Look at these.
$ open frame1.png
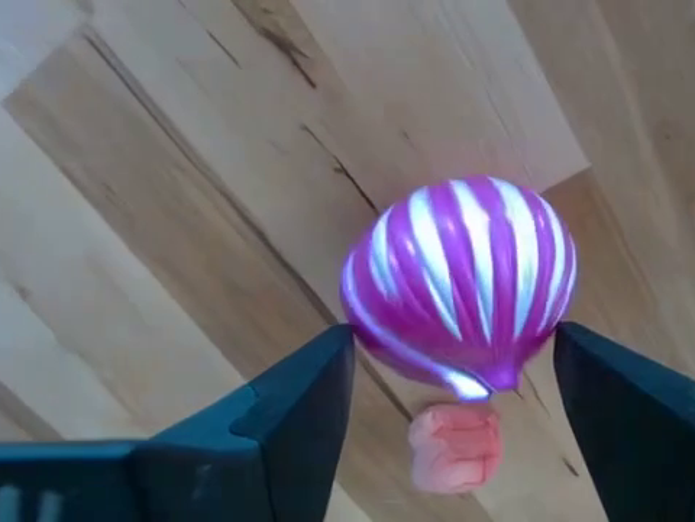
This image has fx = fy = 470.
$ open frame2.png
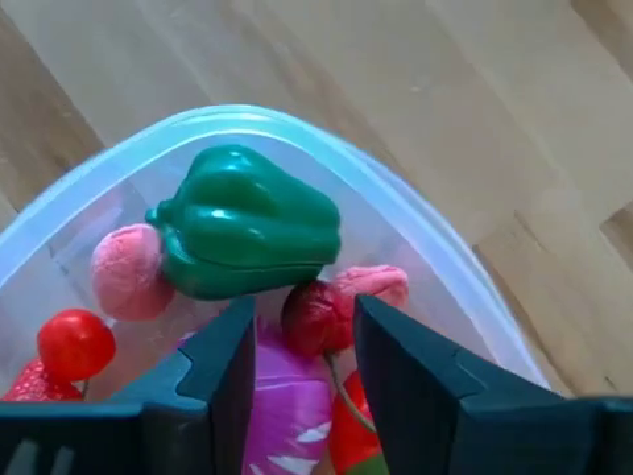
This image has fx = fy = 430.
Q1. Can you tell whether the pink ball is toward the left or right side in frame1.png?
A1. right

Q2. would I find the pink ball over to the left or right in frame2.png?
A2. left

